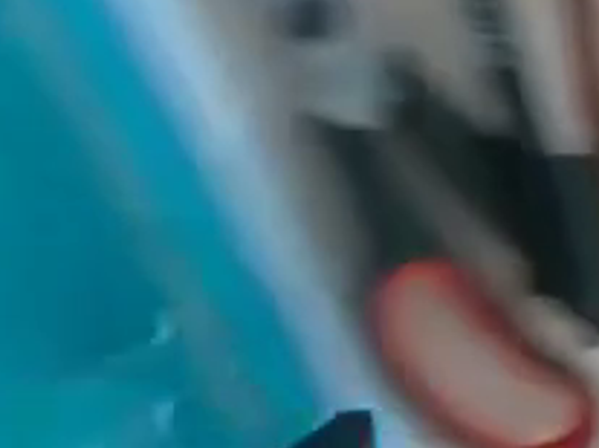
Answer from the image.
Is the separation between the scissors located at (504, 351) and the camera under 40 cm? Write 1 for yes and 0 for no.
1
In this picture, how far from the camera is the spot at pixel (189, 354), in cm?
It's 20.5 cm away.
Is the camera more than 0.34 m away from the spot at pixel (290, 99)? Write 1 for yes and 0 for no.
0
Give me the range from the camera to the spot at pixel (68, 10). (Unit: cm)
19.3 cm, roughly.
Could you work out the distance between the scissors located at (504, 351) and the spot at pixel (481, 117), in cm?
Close to 5.4 cm.
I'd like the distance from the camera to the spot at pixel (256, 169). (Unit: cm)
Estimated at 20.0 cm.
